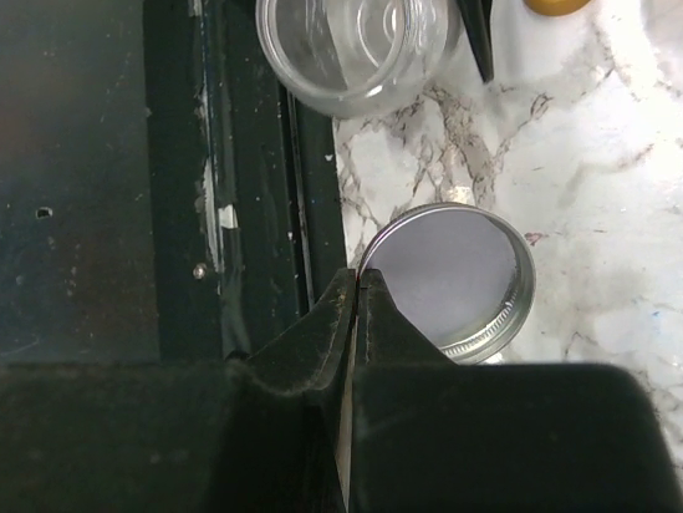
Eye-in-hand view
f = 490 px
Which has less clearance from the photo's top edge, the silver lid or the jar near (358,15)?
[A] the jar
[B] the silver lid
A
Sharing only one half of the picture, right or left, which half would mostly show the silver lid?
[A] right
[B] left
A
If you swept your gaze across the photo from one side edge to the other, which edge, right or left, should you start from to reach the silver lid as late as possible?
[A] left
[B] right
A
